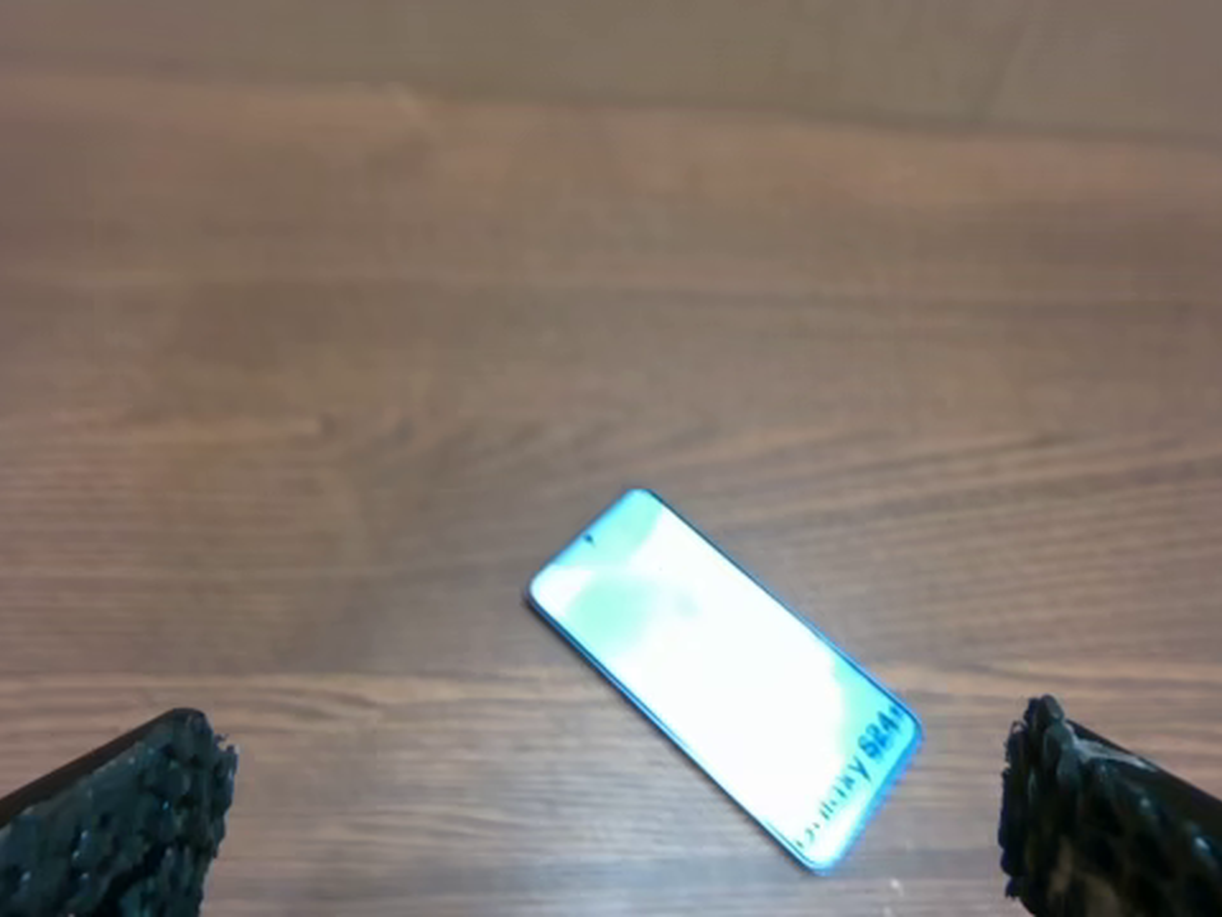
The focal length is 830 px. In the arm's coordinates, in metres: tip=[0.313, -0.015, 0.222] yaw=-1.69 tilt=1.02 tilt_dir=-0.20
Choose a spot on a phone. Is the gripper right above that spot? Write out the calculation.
Phone: at (770, 709)
Where the gripper would land: (529, 900)
Error right in the picture ≈ 0.091 m
Error up in the picture ≈ 0.068 m
Picture right, in the arm's axes = (cos(yaw), sin(yaw)) = (cos(-1.69), sin(-1.69)) = (-0.119, -0.993)
Picture up, in the arm's axes = (-sin(yaw), cos(yaw)) = (0.993, -0.119)
Move = error right × picture right + error up × picture up = 0.091 × (-0.119, -0.993) + 0.068 × (0.993, -0.119) = (0.057, -0.098) m
New position = tip + move = (0.313, -0.015) + (0.057, -0.098) = (0.370, -0.113) m
Length of the move = √(0.057² + (-0.098)²) = 0.113 m
Lined up (within 0.02 m)? 0.113 ≥ 0.02, so no
